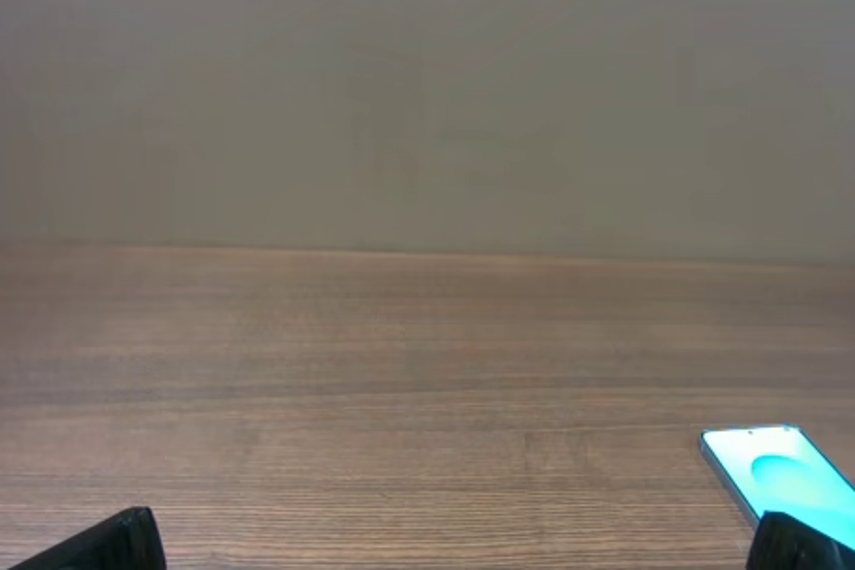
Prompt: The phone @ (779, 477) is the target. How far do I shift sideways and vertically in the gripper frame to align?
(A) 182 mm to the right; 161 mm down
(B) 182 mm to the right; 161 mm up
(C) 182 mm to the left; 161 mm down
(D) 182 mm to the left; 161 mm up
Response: (A)

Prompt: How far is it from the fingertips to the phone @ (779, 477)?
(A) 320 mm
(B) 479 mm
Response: (A)

